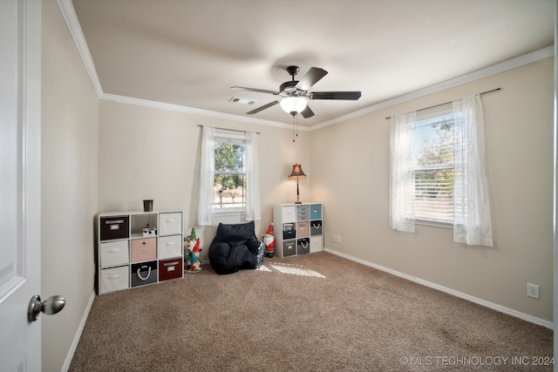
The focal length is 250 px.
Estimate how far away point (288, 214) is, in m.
4.648
